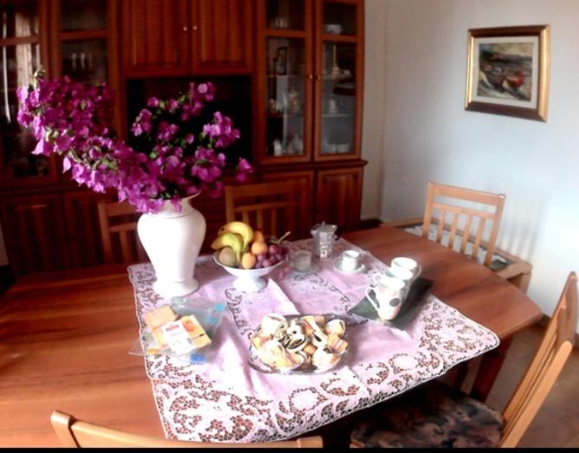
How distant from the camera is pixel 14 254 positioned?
8.73 ft

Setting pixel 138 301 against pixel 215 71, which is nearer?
pixel 138 301

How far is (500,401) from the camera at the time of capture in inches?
83.1

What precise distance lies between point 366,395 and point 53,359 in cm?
80

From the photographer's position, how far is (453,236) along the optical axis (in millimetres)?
2064

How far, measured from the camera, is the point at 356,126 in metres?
3.22

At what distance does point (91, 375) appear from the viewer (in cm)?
118

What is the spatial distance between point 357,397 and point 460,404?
20.8 inches

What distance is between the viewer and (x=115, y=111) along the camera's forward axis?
2.63m

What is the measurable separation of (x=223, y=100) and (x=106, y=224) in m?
1.53

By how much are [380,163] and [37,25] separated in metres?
2.63

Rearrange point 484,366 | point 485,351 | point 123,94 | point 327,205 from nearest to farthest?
point 485,351 < point 484,366 < point 123,94 < point 327,205

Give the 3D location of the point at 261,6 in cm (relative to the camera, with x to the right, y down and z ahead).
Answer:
(-16, -127, 277)

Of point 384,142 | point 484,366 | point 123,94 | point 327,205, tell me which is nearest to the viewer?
point 484,366

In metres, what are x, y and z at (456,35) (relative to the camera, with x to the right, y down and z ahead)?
(1.06, -1.22, 3.06)

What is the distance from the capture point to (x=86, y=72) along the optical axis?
2.65 metres

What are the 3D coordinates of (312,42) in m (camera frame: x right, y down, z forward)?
(0.14, -1.13, 2.95)

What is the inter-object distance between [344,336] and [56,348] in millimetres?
777

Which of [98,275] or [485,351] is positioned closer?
[485,351]

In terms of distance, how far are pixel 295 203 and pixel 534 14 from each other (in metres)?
1.65

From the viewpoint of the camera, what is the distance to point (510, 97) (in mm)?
2695

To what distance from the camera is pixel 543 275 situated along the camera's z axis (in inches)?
105

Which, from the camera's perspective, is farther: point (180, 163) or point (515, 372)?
point (515, 372)
